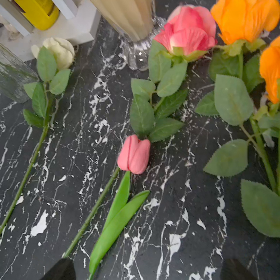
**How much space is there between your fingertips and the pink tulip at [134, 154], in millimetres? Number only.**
150

